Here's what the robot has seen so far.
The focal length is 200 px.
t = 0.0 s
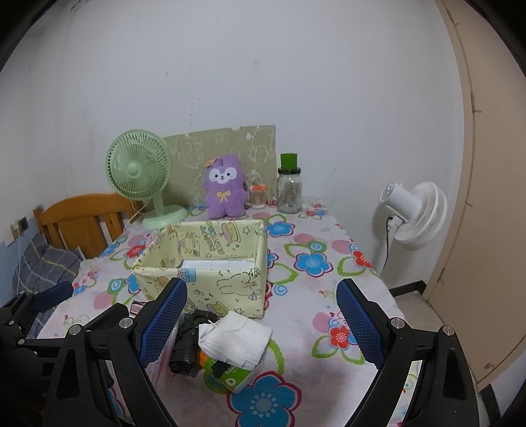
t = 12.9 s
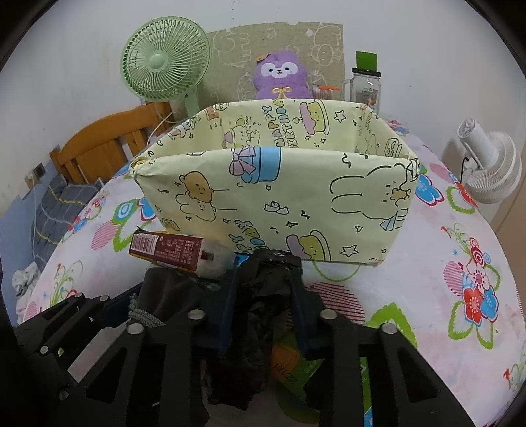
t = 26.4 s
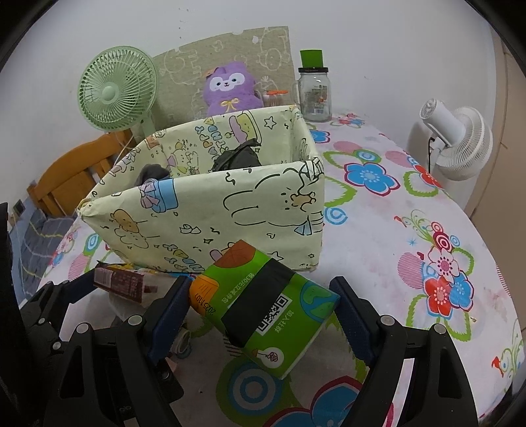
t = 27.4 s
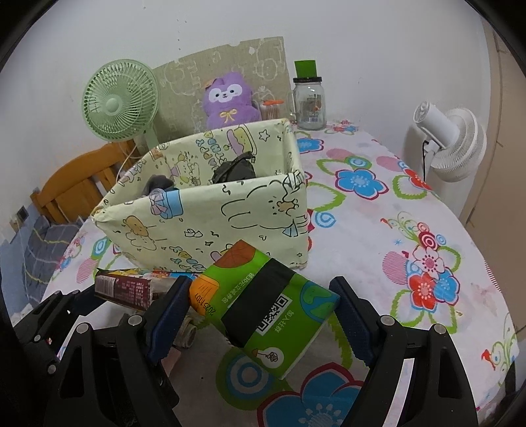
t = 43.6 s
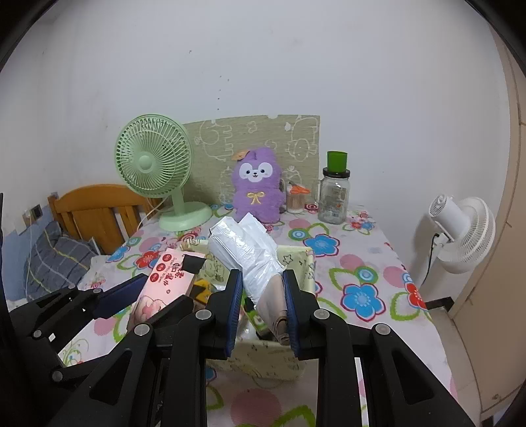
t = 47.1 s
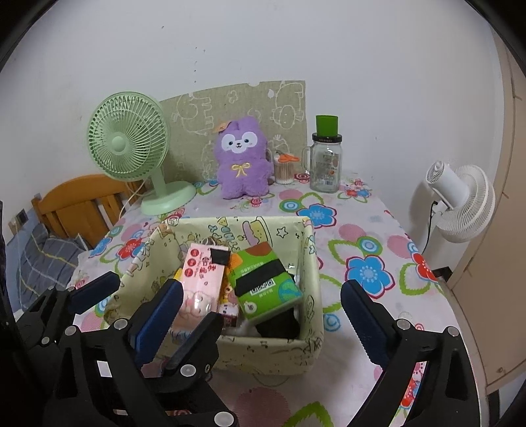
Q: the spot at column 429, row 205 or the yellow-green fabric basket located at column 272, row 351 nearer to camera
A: the yellow-green fabric basket located at column 272, row 351
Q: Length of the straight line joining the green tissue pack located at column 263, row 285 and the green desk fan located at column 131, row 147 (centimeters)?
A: about 38.3 centimetres
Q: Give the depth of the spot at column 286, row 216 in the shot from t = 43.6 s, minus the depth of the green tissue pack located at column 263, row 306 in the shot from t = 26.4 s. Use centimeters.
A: 48.0 centimetres
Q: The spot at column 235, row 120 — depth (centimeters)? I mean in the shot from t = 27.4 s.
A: about 44.5 centimetres
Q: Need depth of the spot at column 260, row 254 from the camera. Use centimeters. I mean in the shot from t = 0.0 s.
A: about 27.5 centimetres
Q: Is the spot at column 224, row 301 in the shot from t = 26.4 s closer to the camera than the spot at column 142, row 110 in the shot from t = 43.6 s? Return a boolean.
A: true
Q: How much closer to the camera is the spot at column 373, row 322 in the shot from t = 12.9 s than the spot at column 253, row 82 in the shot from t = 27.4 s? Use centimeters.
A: 37.2 centimetres
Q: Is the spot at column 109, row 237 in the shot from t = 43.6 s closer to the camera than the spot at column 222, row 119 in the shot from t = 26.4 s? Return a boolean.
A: false
